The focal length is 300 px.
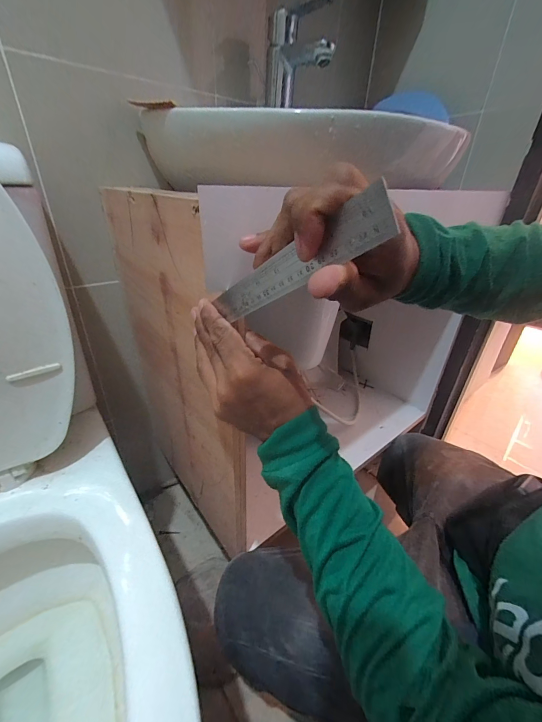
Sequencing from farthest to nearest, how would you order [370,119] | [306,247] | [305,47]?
[305,47], [370,119], [306,247]

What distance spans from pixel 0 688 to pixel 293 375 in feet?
1.73

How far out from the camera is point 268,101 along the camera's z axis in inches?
22.30

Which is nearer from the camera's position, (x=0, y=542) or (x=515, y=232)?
(x=515, y=232)

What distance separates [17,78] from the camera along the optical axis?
382 mm

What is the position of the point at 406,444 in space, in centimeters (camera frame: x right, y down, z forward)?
(31.6, 19.6, 70.6)

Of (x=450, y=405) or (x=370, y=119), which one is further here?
(x=450, y=405)

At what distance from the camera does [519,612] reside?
250 mm

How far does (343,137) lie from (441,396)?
756 mm

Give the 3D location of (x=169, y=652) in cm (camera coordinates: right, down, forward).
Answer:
(-8.6, 24.6, 25.4)

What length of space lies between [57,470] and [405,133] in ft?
1.90

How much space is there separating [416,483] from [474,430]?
69.9 centimetres

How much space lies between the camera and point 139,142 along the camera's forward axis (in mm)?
489

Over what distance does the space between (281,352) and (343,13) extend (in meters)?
0.70

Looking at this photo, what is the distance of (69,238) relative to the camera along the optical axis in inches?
19.33

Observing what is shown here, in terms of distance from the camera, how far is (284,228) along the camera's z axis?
0.629 ft

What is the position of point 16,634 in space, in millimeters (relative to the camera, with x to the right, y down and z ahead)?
(-319, 343, 378)

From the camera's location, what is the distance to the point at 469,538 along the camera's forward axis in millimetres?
415

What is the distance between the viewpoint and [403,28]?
66.1cm

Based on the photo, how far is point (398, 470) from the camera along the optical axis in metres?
0.65

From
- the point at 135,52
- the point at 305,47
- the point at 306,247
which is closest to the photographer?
the point at 306,247

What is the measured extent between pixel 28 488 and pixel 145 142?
0.54 meters

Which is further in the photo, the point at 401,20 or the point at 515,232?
the point at 401,20
